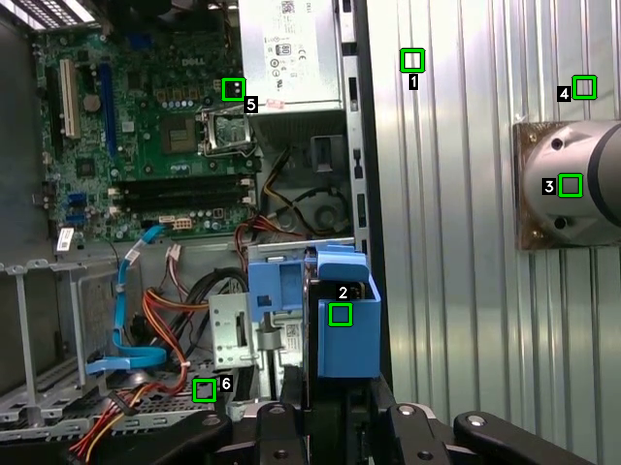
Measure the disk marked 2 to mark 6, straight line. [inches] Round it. 11 inches
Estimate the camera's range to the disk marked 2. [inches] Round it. 5 inches
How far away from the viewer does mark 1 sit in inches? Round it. 19 inches
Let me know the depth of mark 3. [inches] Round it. 16 inches
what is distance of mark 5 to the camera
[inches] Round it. 17 inches
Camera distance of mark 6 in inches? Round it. 14 inches
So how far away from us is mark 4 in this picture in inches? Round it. 19 inches
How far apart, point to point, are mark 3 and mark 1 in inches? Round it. 9 inches
